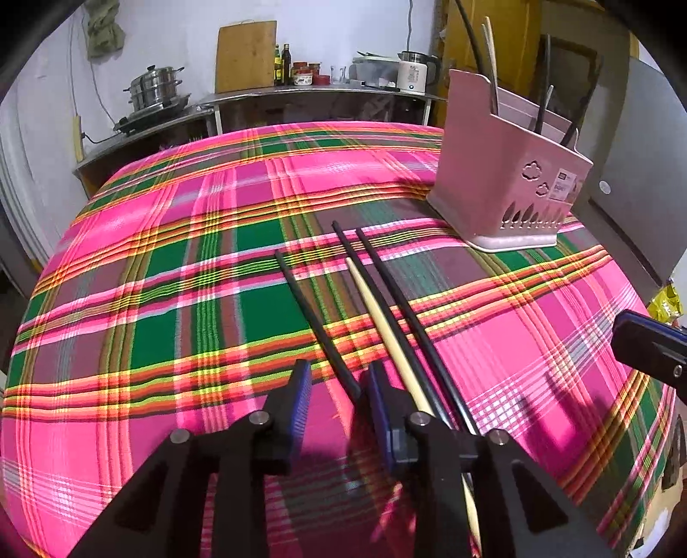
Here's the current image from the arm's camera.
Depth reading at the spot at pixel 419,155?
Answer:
334 millimetres.
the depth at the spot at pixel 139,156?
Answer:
850 millimetres.
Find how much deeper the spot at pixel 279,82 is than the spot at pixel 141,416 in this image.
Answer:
938 millimetres.
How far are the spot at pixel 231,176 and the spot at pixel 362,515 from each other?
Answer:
326 millimetres.
